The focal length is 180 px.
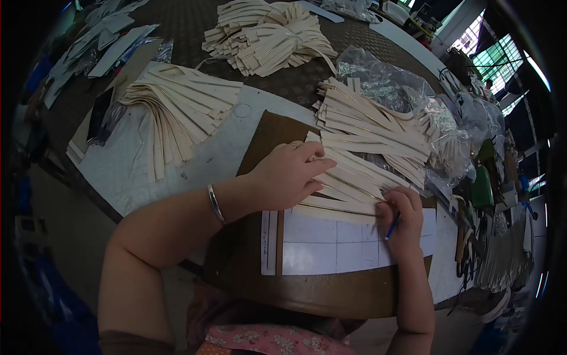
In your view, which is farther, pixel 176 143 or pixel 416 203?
pixel 176 143

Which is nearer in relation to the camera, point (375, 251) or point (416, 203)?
point (416, 203)

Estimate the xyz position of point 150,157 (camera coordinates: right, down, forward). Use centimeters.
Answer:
(-23.8, -4.1, 25.3)

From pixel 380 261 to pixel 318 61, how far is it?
1.642 feet

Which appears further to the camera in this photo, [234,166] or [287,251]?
[234,166]

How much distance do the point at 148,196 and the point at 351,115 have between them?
1.331ft

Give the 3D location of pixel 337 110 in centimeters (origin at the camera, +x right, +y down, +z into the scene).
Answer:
(10.4, -14.3, 33.8)

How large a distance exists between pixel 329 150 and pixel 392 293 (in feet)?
1.019

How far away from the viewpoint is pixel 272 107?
33.3cm

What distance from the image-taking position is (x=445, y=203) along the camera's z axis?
13.68 inches

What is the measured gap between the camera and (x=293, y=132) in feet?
1.032

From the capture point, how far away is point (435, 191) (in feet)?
1.152

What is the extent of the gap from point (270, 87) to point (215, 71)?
0.137 metres

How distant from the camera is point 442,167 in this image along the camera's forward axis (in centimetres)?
39.1

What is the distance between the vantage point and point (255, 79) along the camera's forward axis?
1.159 feet

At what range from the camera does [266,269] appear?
0.772 feet

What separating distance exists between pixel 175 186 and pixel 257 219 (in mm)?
143

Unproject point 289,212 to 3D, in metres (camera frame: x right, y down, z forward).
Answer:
(0.005, 0.048, 0.270)

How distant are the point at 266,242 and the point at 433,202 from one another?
1.357ft

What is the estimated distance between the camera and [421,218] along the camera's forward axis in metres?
0.242

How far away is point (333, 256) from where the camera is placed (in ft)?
0.862
